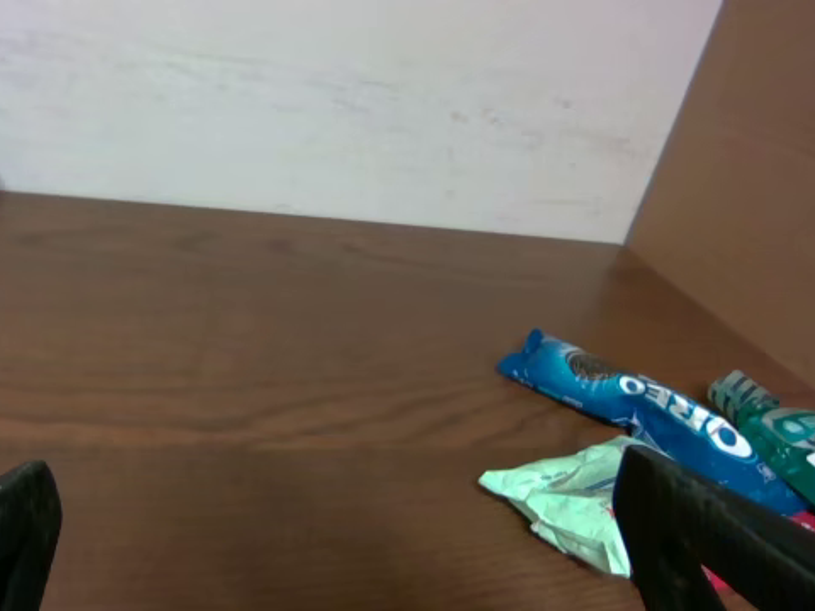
Tell me the distance from the viewpoint to the bottle. 35.5 cm
Should the end effector go left or right so it's aligned with the bottle? right
